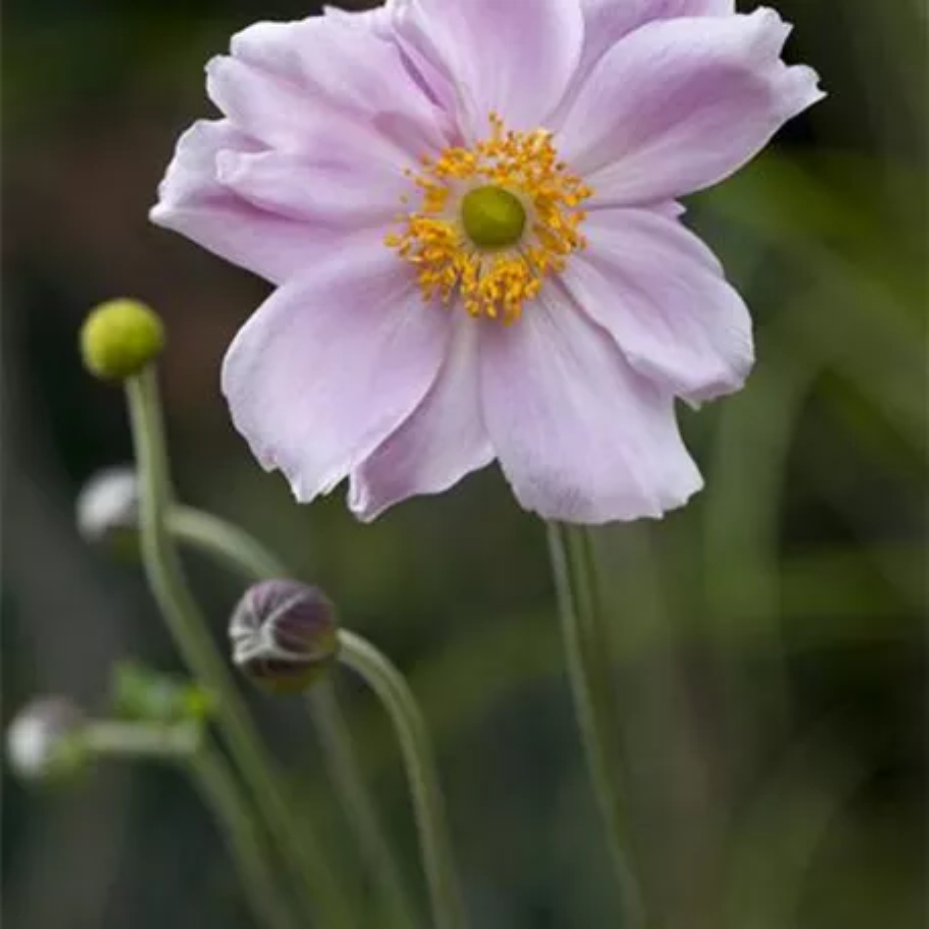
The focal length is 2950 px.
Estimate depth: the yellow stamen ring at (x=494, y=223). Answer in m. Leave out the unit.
0.297
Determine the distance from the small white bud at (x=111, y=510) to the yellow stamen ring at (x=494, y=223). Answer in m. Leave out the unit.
0.057
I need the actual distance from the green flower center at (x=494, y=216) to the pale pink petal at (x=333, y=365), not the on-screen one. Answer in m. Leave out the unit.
0.025
